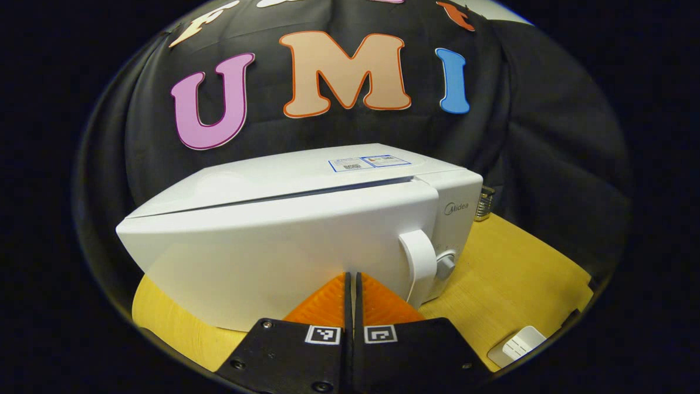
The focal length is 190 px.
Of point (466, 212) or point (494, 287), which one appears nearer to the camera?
point (466, 212)

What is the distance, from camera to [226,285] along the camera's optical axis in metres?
0.119

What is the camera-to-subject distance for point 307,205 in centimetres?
11.9

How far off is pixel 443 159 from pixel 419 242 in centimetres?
53.6

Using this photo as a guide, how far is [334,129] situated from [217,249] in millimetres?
419

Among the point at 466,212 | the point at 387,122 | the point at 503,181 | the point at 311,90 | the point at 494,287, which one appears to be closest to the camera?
the point at 466,212

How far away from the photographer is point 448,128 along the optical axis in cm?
52.0

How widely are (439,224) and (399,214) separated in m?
0.059

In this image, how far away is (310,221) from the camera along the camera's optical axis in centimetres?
11.5

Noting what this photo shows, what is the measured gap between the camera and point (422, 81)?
430 mm

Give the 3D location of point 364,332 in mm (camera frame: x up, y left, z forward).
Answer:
(-70, -6, 64)

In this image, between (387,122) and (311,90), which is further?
(387,122)

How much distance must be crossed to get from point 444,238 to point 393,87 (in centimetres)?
46.6

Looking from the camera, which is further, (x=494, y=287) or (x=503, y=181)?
(x=503, y=181)

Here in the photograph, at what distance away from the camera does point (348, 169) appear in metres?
0.187

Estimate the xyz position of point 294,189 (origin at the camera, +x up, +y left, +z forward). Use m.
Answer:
(0.006, 0.043, 0.142)

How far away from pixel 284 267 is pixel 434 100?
1.991ft

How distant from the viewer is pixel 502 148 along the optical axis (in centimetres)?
61.3

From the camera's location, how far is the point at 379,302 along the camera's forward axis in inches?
3.84

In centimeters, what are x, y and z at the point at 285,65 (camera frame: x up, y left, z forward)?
(38.0, 16.6, 34.5)

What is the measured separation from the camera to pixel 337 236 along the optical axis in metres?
0.123

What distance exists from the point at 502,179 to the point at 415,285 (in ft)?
2.882

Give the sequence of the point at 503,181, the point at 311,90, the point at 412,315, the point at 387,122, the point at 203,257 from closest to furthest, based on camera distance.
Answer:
the point at 412,315 < the point at 203,257 < the point at 311,90 < the point at 387,122 < the point at 503,181
